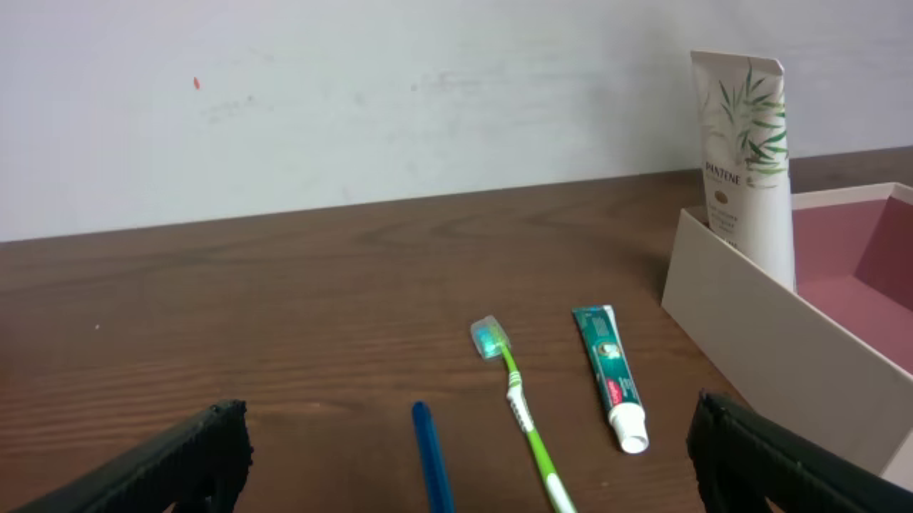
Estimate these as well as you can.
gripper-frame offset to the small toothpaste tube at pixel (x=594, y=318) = Right by 10.6 centimeters, down by 13.3 centimeters, forward by 23.8 centimeters.
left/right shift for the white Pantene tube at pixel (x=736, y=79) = Right by 16.3 centimeters.
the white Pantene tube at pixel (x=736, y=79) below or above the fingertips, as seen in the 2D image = Above.
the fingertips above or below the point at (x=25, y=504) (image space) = Above.
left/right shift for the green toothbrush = Right by 2.3 centimeters.
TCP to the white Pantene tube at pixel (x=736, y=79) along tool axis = 22.0 centimeters.
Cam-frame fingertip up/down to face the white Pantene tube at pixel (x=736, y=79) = Up.
